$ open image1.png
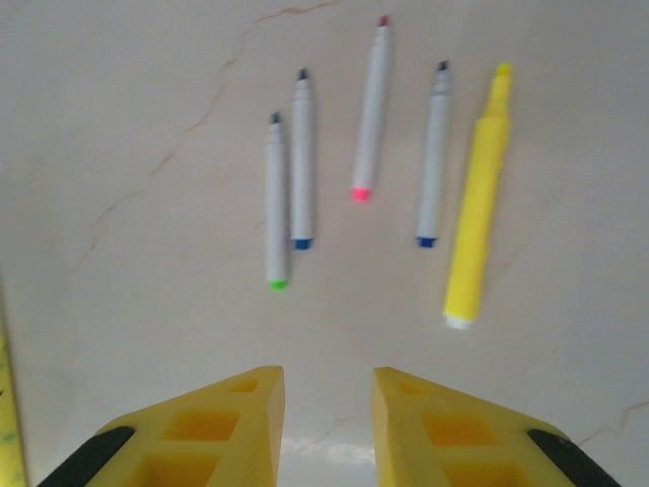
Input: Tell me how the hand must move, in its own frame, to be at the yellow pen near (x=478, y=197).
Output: right: 0.069 metres, up: 0.009 metres, forward: 0.103 metres
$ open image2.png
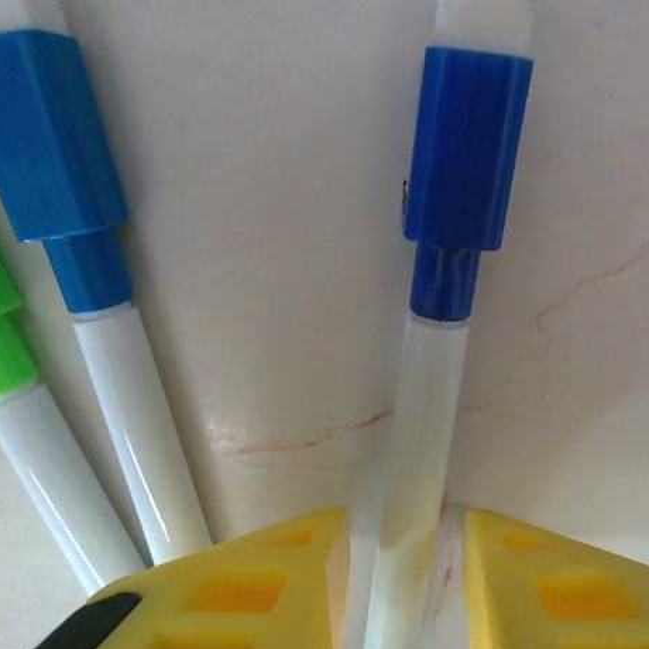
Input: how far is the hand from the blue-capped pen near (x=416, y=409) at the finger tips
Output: 0.023 metres
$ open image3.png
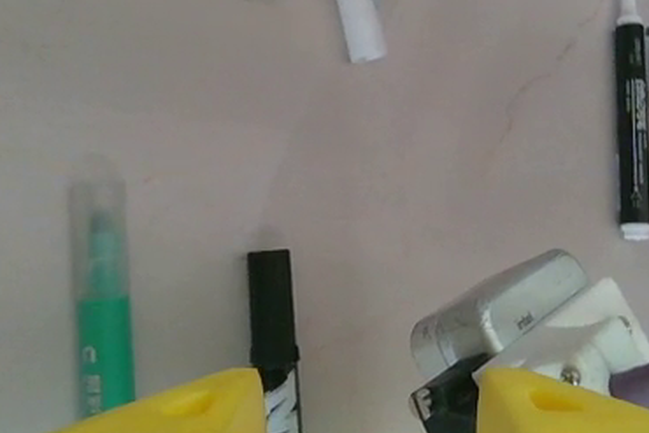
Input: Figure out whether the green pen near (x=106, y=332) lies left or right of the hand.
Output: left
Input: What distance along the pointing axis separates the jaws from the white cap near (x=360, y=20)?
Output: 0.195 metres
